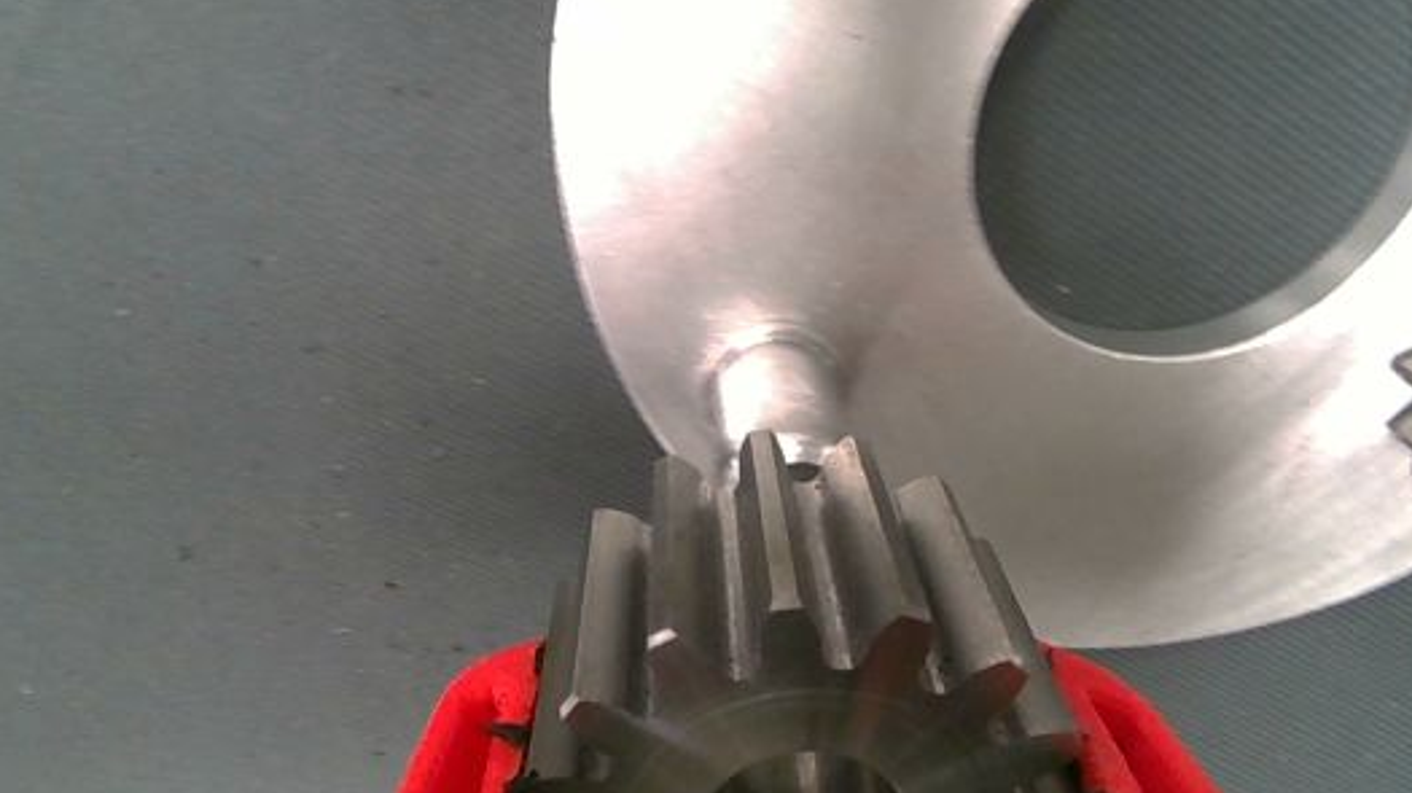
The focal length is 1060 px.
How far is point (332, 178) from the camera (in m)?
0.118
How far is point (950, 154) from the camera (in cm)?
11.1
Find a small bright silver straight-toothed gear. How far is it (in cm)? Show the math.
Pixel: (805, 735)
Endpoints: (536, 717), (1069, 717)
Size in pixels = 1069 - 536 = 533 px
Real size ≈ 3.9 cm
Depth = focal length × real size / size in pixels = 1060 × 3.9 / 533 = 7.8 cm
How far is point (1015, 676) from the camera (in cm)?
7.2
